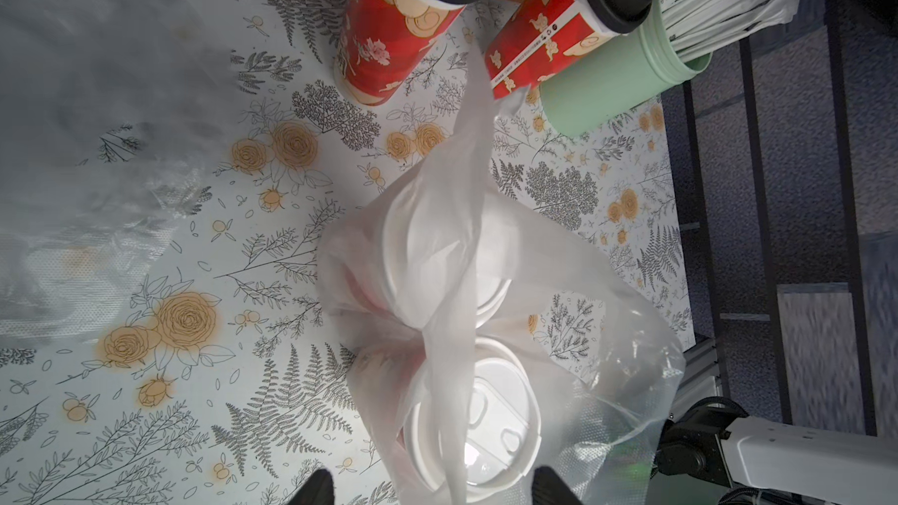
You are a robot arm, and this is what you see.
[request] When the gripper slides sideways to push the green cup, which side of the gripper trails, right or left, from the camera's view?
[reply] left
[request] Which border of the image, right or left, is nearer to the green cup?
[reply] right
